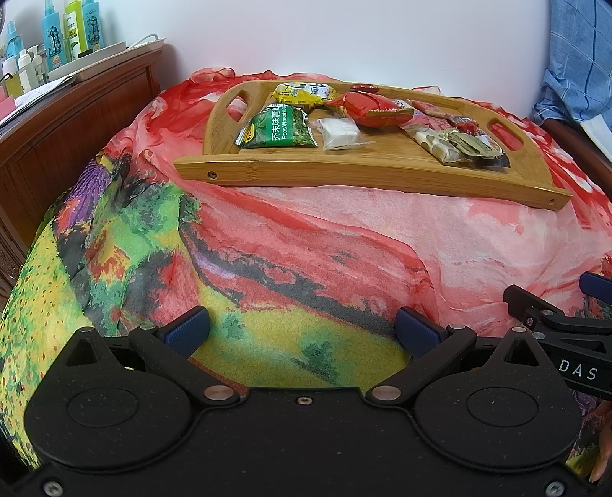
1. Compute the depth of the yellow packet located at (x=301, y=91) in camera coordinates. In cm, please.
~32.1 centimeters
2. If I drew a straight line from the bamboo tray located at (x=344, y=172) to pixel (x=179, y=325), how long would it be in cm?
~15.5 centimeters
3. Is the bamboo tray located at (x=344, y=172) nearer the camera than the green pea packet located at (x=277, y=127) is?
yes
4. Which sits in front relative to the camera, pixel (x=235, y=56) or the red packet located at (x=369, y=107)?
the red packet located at (x=369, y=107)
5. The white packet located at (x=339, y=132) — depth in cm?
~23.8 centimeters
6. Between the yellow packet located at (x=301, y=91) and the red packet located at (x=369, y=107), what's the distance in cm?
~10.9 centimeters
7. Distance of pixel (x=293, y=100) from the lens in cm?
~31.9 centimeters
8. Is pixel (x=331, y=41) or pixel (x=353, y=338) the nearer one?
pixel (x=353, y=338)
